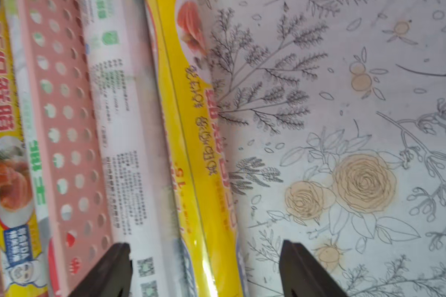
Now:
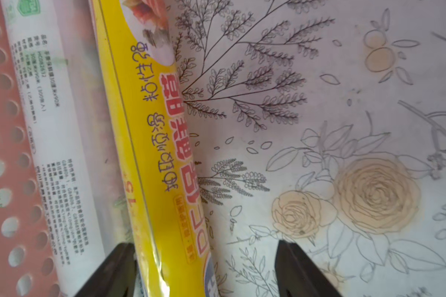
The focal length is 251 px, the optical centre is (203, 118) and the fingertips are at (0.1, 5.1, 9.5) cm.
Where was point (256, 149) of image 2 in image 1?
[272, 149]
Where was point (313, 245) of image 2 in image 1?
[318, 224]
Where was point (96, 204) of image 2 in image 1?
[152, 188]
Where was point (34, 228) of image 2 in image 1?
[96, 209]
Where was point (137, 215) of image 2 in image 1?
[185, 194]
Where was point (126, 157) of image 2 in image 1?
[178, 149]
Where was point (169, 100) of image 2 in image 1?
[210, 108]
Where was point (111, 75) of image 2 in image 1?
[169, 89]
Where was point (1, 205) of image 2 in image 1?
[78, 186]
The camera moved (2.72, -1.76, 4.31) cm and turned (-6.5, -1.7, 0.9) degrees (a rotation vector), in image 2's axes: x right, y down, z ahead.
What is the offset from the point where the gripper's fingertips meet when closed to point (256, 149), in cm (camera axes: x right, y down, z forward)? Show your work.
Match in image 1: (272, 149)
Lens distortion: small
Corrected for the turn = (272, 149) rotated by (6.5, 1.7, -0.9) degrees = (280, 119)
Parallax in y = 119 - 149 = -30 px
Pixels from centre = 119 - 118 = 1 px
Depth = (focal length * move down - pixels from centre * move ahead) / parallax = (251 * (-1.76) - 1 * 4.31) / (-30) = (-441.76 - 4.31) / (-30) = -446.07 / (-30) = 14.9 cm
Right of the camera ≈ 3.2 cm
Down from the camera ≈ 1.7 cm
From the fingertips = (right, down, depth) - fingertips = (3.2, 1.7, 14.9) - (0.1, 5.1, 9.5) = (3.1, -3.4, 5.4) cm
Would the fingertips close on that exact spot? no
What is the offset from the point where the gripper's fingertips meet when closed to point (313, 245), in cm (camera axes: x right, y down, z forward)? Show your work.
Match in image 1: (318, 224)
Lens distortion: small
Corrected for the turn = (318, 224) rotated by (6.5, 1.7, -0.9) degrees = (324, 191)
Parallax in y = 191 - 245 = -54 px
Pixels from centre = 191 - 118 = 73 px
Depth = (focal length * move down - pixels from centre * move ahead) / parallax = (251 * (-1.76) - 73 * 4.31) / (-54) = (-441.76 - 314.63) / (-54) = -756.39 / (-54) = 14.0 cm
Right of the camera ≈ 6.1 cm
Down from the camera ≈ 6.6 cm
From the fingertips = (right, down, depth) - fingertips = (6.1, 6.6, 14.0) - (0.1, 5.1, 9.5) = (6.0, 1.5, 4.5) cm
Would the fingertips close on that exact spot? no
